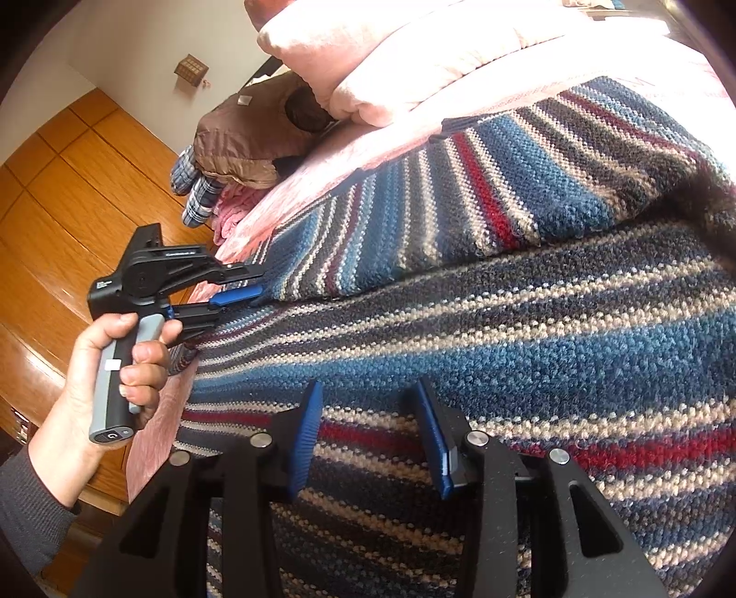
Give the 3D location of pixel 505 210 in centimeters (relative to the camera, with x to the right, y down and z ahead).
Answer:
(7.3, -5.5, 13.1)

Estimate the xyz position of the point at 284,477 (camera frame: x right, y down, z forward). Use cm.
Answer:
(-2.2, 4.4, 6.4)

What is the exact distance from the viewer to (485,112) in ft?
0.812

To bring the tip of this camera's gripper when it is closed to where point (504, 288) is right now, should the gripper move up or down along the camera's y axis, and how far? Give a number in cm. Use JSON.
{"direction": "up", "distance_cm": 4.8}

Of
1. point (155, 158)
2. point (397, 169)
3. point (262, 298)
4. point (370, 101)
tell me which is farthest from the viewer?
point (155, 158)

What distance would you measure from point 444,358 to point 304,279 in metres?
0.142

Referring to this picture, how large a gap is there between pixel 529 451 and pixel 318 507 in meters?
0.104

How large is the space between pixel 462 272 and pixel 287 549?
182 millimetres

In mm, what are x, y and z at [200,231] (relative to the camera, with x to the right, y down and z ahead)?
(-1375, -672, 1967)

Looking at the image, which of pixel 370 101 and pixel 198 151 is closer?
pixel 370 101

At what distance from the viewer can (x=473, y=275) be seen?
0.141m

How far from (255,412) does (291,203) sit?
0.422 m

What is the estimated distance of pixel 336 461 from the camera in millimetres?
129

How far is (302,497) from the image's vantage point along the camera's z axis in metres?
0.127

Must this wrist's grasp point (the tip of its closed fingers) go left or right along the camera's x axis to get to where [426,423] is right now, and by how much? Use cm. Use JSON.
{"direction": "right", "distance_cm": 1.9}

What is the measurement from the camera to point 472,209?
153mm

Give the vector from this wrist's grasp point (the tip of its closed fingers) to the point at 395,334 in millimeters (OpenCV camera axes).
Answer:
(14, -25, 26)

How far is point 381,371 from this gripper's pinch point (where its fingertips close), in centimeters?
2.0

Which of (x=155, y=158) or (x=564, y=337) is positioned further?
(x=155, y=158)

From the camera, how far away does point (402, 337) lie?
151 mm

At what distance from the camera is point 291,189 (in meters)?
0.598

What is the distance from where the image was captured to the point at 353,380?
0.155 meters

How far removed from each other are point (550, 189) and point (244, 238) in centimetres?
64.2

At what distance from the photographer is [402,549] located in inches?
3.30

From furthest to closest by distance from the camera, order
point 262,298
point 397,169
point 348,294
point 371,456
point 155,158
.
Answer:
point 155,158 → point 262,298 → point 397,169 → point 348,294 → point 371,456

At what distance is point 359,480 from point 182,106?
2587 mm

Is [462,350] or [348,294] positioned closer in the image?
[462,350]
